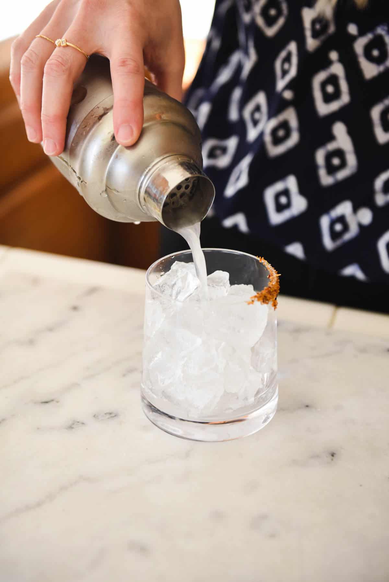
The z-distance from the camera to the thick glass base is 22.0 inches.
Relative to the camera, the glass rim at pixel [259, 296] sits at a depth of 21.2 inches.
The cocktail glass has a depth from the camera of 21.2 inches.
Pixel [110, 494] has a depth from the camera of 20.8 inches.
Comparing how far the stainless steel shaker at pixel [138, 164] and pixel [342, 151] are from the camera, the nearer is the stainless steel shaker at pixel [138, 164].
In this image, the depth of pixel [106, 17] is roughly 24.1 inches.
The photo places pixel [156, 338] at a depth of 21.9 inches.
